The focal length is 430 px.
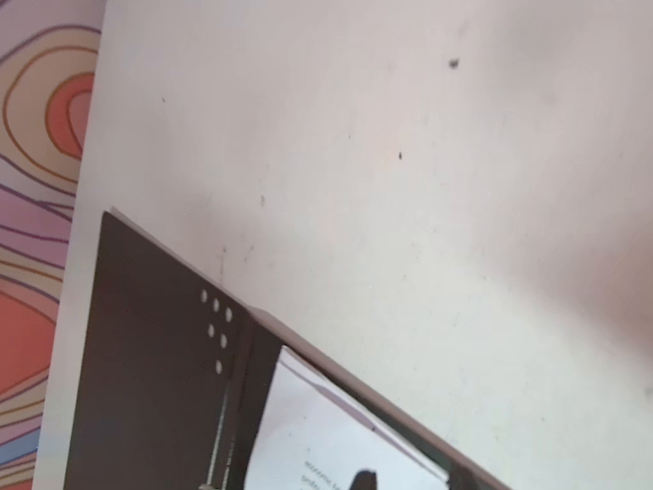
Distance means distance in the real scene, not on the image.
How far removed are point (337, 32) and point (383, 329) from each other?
132mm

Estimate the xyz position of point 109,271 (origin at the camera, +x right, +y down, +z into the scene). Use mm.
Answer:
(-175, 21, 402)

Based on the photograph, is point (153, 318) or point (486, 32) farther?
point (153, 318)

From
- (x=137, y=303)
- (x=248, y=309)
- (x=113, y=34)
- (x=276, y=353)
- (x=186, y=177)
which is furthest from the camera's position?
(x=113, y=34)

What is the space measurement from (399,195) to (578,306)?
3.13 inches

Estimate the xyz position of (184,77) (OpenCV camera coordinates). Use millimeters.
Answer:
(-97, -111, 330)

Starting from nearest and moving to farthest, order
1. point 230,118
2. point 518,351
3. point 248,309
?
point 518,351 → point 248,309 → point 230,118

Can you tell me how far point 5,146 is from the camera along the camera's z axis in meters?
0.522

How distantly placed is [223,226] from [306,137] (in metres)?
0.084

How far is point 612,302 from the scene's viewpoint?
108mm

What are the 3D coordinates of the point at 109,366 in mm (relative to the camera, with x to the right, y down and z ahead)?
(-172, 93, 392)

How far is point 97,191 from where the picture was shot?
45.6 cm

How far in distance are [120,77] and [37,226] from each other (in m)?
0.220

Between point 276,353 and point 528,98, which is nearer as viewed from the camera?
point 528,98

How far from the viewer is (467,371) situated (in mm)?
143

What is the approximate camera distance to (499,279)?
0.135 m

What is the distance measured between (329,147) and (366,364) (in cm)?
9.4

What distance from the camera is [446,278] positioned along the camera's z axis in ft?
0.496

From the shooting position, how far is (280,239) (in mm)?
230

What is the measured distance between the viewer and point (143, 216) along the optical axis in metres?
0.367

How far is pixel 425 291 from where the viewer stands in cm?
15.8

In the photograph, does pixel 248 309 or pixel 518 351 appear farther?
pixel 248 309

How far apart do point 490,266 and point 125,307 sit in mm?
313
